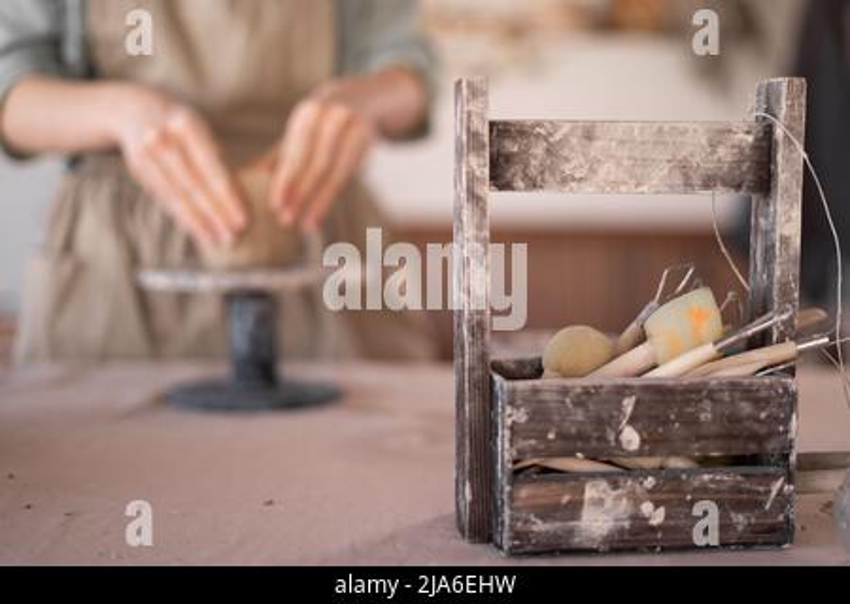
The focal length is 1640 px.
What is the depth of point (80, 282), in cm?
204.2
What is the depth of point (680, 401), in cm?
109.9
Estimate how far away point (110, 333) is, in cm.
204.6
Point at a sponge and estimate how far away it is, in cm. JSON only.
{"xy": [577, 352], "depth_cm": 113.8}
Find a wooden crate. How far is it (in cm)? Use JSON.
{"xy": [626, 404], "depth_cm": 109.3}
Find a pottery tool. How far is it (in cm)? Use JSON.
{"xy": [714, 348], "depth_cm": 111.4}
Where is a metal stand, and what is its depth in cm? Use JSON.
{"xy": [244, 342], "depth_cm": 167.0}
